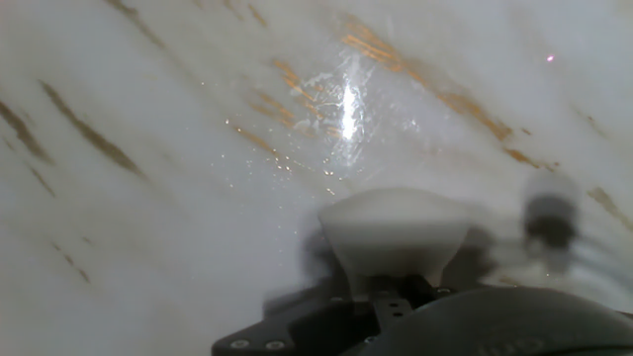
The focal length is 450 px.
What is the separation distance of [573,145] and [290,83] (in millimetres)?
147

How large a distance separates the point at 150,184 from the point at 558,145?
0.21 metres

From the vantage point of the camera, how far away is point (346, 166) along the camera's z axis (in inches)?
9.07

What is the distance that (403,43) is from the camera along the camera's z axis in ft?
0.75

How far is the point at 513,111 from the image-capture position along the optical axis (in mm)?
227

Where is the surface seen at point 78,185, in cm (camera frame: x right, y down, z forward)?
(-12.8, 0.3, 23.5)

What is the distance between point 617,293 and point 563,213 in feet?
0.16

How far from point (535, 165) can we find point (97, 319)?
24.0 centimetres

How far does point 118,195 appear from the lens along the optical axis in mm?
235

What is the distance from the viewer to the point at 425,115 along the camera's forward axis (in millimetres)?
229

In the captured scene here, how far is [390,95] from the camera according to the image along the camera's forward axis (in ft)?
0.75

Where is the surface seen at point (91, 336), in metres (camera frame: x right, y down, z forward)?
(-0.121, 0.082, 0.236)

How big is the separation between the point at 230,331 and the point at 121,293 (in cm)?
6.1

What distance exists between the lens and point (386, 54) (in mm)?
229

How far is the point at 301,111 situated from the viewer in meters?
0.23

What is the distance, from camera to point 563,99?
22.6 cm

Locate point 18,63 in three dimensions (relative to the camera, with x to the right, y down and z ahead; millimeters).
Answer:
(-160, -61, 235)

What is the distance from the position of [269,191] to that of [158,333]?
94mm
